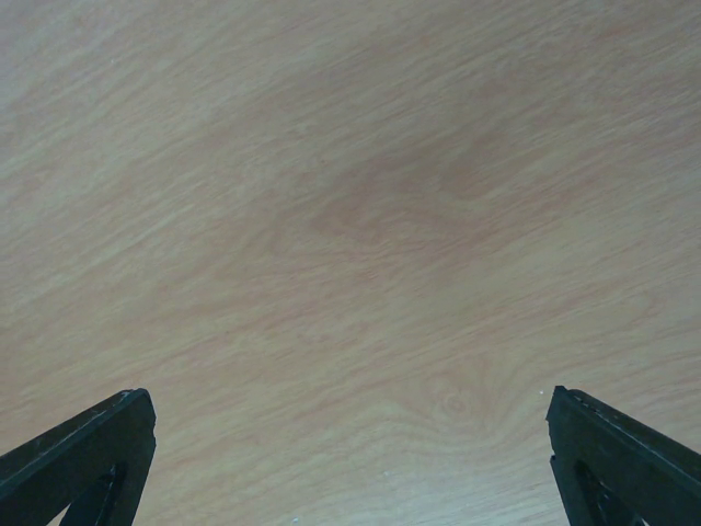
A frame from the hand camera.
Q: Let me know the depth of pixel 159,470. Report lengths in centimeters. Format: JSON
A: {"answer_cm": 25.9}
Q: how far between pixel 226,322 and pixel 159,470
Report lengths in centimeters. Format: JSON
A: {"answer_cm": 9.9}
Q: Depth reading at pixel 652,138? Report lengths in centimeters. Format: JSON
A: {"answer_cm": 20.4}
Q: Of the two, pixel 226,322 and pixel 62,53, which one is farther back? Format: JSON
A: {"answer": "pixel 62,53"}
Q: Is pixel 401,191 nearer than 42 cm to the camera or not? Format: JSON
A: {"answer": true}
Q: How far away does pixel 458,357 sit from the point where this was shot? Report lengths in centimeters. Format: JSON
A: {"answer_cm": 21.7}
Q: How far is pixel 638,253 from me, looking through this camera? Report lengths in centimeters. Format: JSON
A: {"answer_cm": 19.9}
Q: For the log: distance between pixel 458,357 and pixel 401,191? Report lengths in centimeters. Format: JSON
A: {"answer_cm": 9.3}
